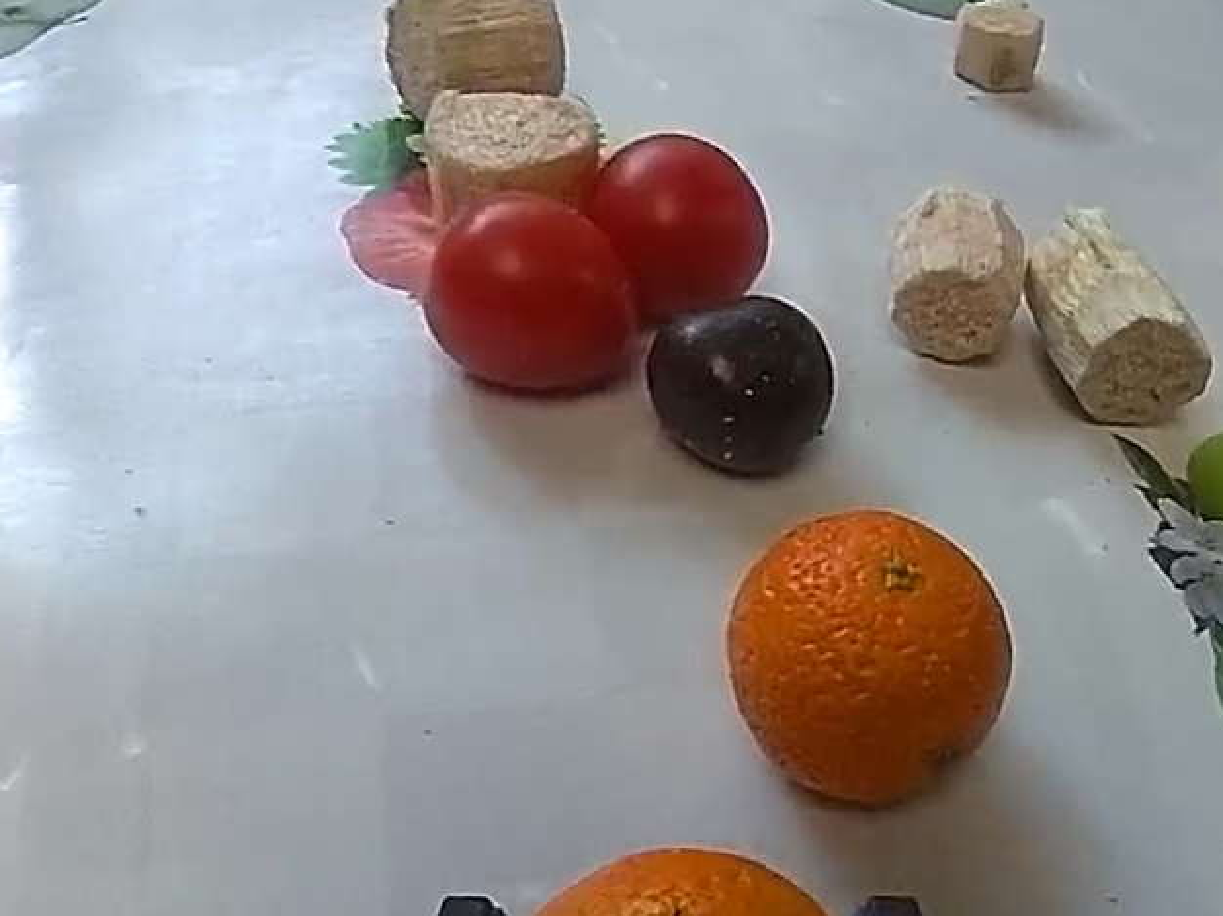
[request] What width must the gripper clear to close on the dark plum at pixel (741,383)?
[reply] Best guess: 3 centimetres.
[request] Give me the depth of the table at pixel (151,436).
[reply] 18 centimetres or so.
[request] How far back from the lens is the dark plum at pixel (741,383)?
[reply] Its depth is about 18 centimetres.
